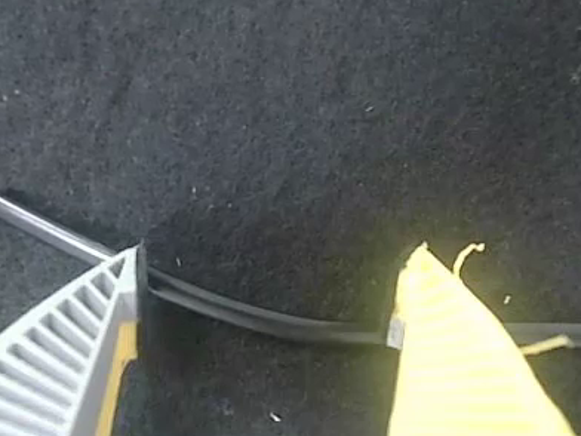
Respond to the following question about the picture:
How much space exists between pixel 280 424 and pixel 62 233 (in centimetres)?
5.7

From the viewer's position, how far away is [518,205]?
0.141 m

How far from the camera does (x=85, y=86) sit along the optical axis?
4.92 inches

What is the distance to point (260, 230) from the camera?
0.435 feet

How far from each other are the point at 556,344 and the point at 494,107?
0.048 metres

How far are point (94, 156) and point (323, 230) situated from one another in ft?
0.155

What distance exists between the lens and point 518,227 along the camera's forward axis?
0.141m

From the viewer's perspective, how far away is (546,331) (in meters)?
0.140

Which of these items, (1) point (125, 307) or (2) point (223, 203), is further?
(2) point (223, 203)

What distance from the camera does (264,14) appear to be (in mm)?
129

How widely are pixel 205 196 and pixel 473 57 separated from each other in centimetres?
6.0

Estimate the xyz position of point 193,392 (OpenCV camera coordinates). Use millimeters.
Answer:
(-19, 34, 133)

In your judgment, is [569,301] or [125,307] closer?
[125,307]

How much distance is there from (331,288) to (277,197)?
0.068 feet

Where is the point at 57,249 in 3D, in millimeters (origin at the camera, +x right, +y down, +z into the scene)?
(-45, 6, 126)

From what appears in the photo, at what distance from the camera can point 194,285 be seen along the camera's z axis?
0.430ft

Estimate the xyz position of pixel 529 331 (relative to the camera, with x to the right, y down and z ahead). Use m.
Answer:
(0.046, 0.022, 0.140)

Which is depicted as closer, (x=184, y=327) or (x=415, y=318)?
(x=415, y=318)

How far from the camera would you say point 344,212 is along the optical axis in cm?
13.5

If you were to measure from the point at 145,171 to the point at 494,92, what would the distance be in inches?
2.78

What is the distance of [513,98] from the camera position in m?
0.139
